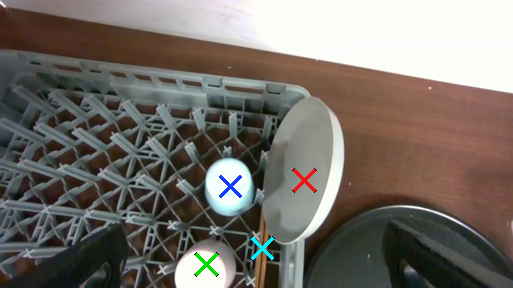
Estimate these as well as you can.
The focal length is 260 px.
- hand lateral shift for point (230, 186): Left: 3.3 cm.
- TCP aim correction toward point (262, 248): Right: 0.8 cm, then down: 23.4 cm.
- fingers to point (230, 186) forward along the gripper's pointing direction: 19.8 cm.
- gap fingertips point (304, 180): 24.4 cm.
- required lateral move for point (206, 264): Left.
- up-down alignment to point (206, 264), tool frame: Down: 17.8 cm.
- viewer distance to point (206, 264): 29.3 cm.
